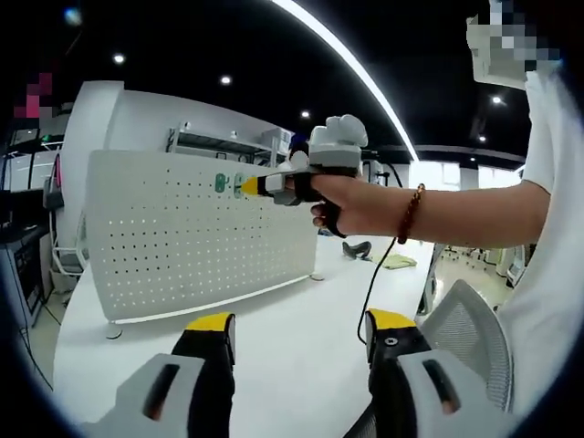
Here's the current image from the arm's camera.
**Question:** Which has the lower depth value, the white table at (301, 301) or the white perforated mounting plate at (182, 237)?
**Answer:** The white perforated mounting plate

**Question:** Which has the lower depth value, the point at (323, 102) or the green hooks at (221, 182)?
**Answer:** The green hooks at (221, 182)

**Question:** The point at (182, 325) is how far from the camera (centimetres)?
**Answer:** 33cm

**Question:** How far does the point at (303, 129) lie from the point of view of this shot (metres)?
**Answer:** 4.10m

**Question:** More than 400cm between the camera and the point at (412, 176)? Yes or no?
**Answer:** Yes

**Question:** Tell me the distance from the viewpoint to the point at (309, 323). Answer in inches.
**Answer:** 16in

